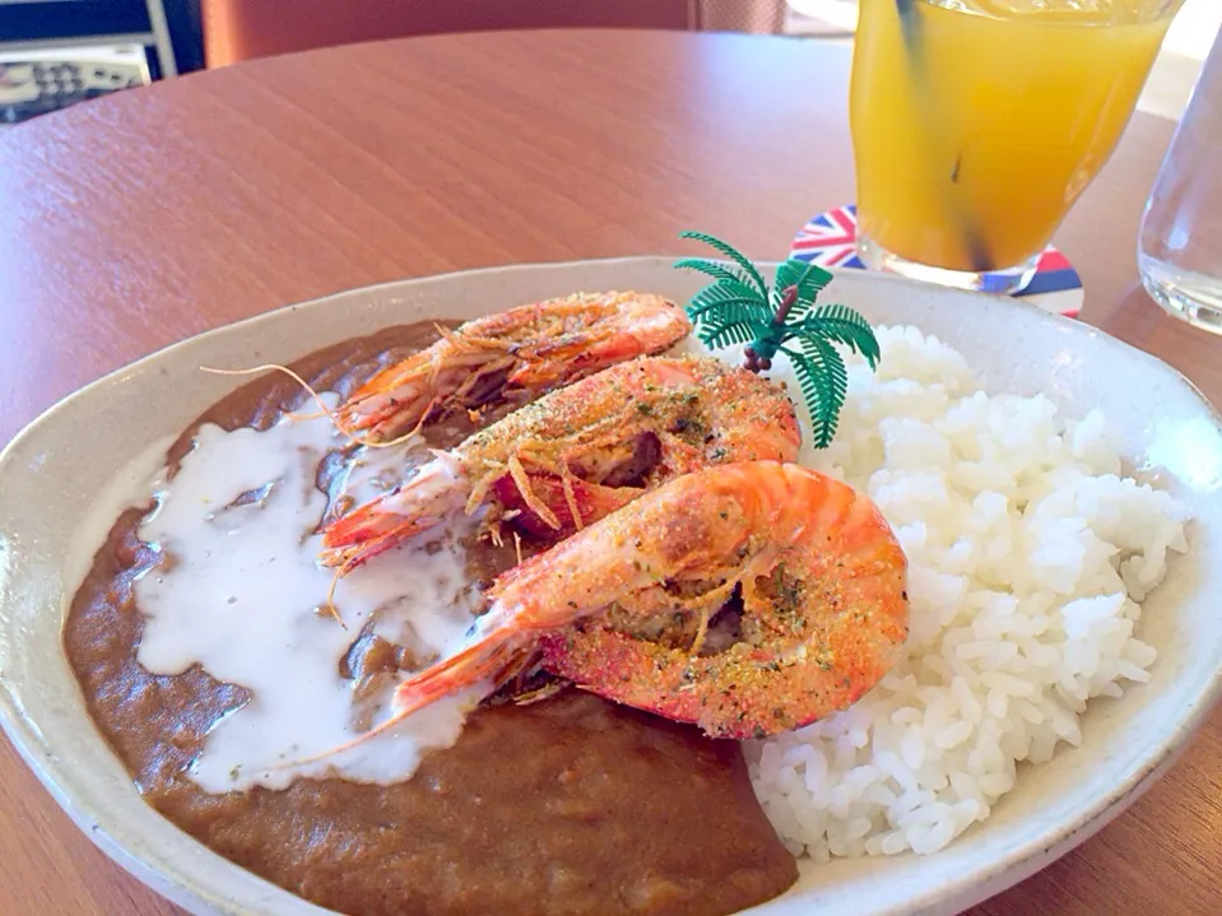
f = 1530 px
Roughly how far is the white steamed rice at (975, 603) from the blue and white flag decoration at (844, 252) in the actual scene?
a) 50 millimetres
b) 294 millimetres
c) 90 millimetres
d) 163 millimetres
d
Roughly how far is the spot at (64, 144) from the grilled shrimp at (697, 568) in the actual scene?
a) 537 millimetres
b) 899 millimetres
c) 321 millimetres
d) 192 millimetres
c
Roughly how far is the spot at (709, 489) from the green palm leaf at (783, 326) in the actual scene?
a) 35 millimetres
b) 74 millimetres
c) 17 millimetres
b
